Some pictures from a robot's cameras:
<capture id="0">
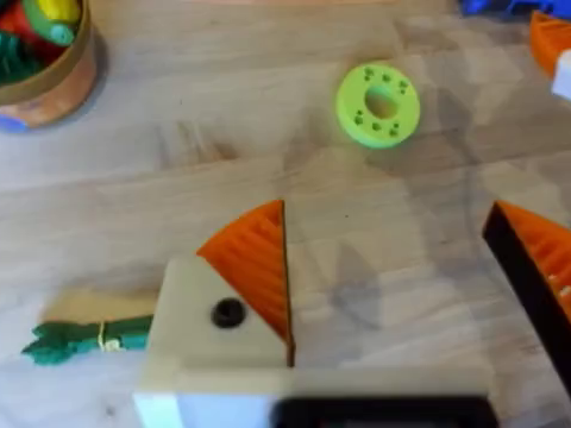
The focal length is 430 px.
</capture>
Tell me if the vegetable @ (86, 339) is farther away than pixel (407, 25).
No.
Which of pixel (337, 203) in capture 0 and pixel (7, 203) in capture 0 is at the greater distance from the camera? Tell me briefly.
Pixel (337, 203) in capture 0.
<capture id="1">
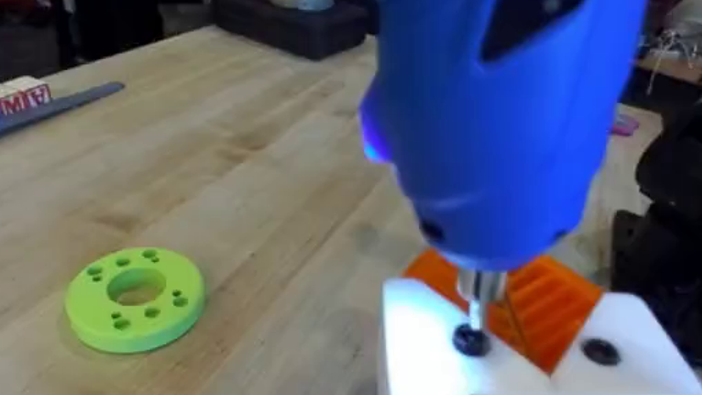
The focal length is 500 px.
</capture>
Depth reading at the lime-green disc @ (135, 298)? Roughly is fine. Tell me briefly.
Approximately 36 cm.
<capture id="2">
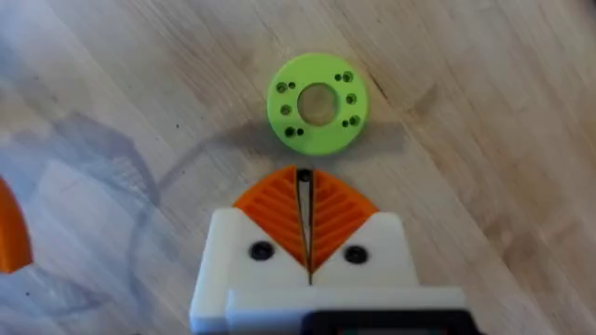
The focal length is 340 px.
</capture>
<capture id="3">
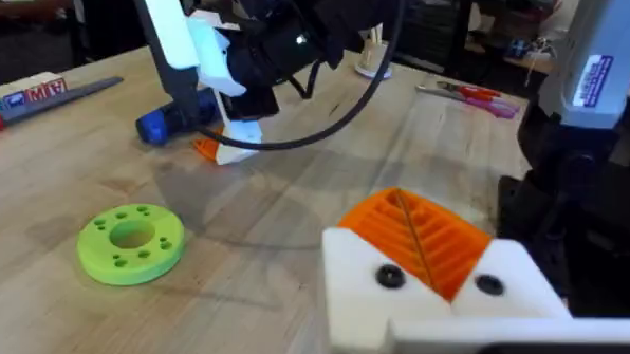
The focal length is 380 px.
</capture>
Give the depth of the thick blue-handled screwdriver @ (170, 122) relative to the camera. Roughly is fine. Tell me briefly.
Close to 50 cm.
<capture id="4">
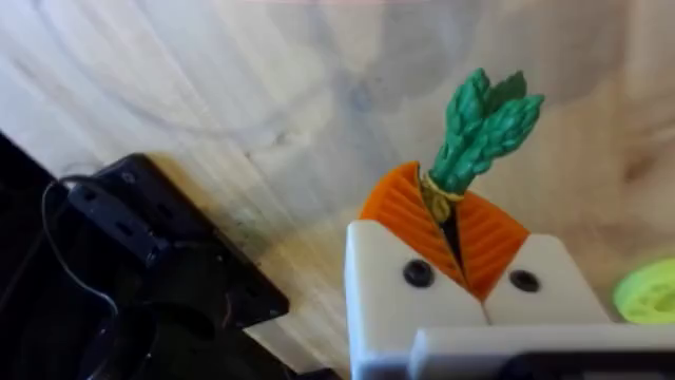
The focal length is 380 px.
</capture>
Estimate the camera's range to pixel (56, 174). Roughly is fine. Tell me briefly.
The depth is 27 cm.
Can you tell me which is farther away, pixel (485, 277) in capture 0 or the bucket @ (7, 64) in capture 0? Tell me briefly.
Pixel (485, 277) in capture 0 is more distant.
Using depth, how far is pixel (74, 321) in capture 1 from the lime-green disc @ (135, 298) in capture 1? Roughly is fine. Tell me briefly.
~5 cm
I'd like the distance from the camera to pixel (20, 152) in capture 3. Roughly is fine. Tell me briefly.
44 cm or so.
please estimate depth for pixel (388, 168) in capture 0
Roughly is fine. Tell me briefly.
That's 47 cm.
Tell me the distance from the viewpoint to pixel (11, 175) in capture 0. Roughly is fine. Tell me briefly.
Looks like 38 cm.
